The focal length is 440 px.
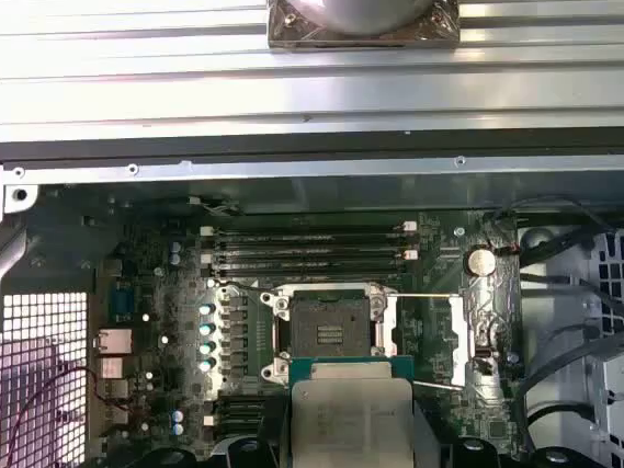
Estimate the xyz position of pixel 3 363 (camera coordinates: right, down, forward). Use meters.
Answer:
(-0.156, 0.066, 0.221)

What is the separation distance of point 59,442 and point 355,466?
8.17 inches

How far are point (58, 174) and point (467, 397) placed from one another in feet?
0.960

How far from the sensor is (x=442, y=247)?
0.324m

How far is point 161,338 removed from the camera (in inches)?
12.58

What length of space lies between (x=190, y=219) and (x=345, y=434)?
8.92 inches

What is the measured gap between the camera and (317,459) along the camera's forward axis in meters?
0.150

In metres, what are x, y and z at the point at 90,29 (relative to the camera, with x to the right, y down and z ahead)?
(-0.188, -0.174, 0.376)

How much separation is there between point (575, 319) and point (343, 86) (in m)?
0.262

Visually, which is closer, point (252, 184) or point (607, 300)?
point (252, 184)

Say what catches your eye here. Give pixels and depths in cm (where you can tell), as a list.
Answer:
- board [152, 309]: 32.9 cm
- cover [458, 337]
- socket [329, 330]: 31.8 cm

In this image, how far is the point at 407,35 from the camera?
355 millimetres

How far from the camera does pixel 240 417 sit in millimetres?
314

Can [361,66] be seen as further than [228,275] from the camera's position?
Yes

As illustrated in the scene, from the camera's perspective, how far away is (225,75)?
372 mm

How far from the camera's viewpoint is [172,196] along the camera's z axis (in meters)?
0.280

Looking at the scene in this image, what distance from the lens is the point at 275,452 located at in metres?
0.108

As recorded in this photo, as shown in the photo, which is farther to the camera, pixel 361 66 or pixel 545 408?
pixel 361 66
